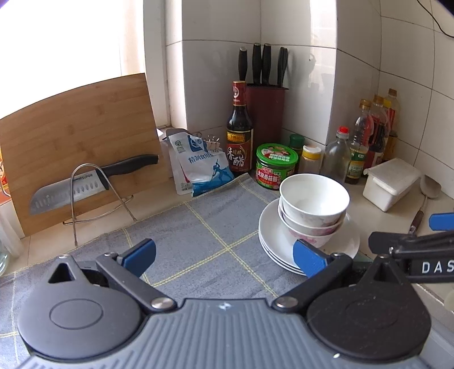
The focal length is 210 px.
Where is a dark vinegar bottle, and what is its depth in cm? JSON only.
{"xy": [240, 130], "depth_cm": 48.6}
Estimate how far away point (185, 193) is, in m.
0.50
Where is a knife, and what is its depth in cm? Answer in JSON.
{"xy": [52, 196], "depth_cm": 30.5}
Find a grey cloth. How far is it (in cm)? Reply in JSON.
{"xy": [210, 253], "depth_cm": 34.9}
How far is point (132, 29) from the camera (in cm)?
42.8
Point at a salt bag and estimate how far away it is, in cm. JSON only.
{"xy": [205, 168], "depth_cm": 48.3}
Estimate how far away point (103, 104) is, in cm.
35.0
